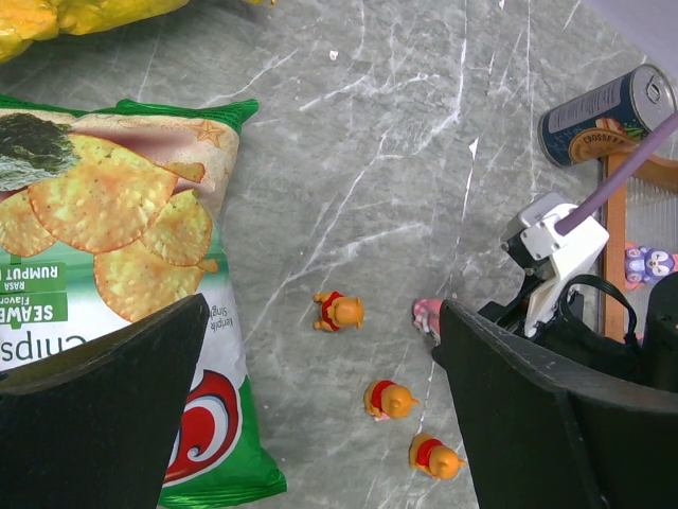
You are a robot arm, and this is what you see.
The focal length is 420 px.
Tool tip moves 2 centimeters along its heading. Still short of the green chip bag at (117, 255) afterwards? Reply YES or NO.
=> YES
For alignment with the green chip bag, would you move the gripper left or right?
=> left
how far forward along the approach axis is the orange toys relative to the finger tips
=> roughly 4.0 centimeters
